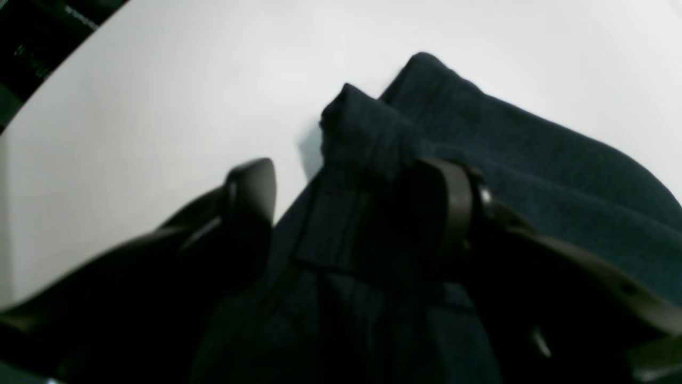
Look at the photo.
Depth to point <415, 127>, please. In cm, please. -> 12.1 cm
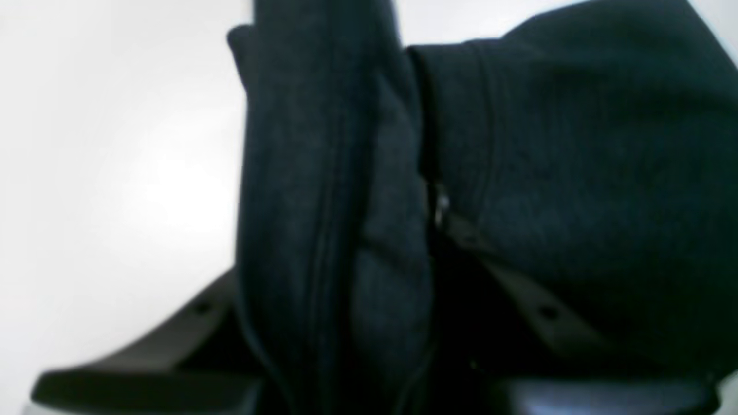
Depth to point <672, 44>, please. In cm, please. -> 13.1 cm
